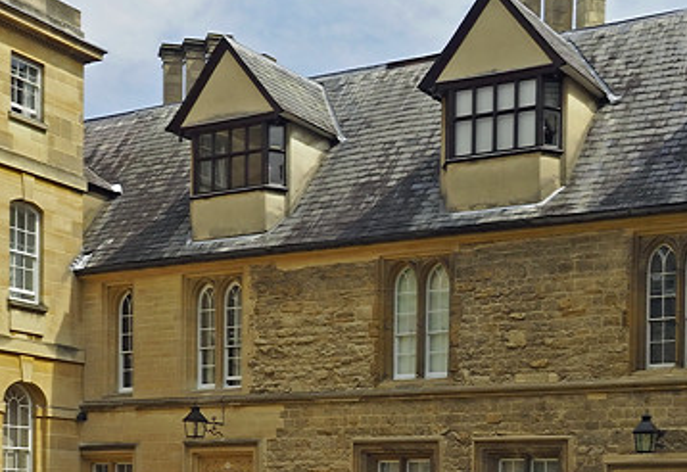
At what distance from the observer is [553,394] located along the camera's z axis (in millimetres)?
27880

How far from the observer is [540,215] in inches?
1110

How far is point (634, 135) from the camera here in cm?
2898

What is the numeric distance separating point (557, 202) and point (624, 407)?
3.99 metres

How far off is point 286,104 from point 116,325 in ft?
20.3

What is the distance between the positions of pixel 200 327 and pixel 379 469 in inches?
208

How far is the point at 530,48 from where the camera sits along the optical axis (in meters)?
29.1

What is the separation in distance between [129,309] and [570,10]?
1175 cm

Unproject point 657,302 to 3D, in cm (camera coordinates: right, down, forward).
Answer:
(554, 117, 2734)

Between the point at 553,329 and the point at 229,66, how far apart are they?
9487 millimetres

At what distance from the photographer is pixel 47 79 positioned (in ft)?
110

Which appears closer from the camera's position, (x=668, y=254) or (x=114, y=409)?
(x=668, y=254)

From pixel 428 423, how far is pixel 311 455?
275cm

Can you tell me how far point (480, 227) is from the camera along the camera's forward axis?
2877cm

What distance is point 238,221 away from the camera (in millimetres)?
32469

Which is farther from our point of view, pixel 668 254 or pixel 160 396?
pixel 160 396

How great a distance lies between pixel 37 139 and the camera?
33.2 m

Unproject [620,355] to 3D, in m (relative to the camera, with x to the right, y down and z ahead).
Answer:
(4.88, 2.11, 27.25)

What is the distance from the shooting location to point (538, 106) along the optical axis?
28.9 m

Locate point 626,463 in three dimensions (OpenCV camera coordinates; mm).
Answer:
(4915, 3949, 26924)
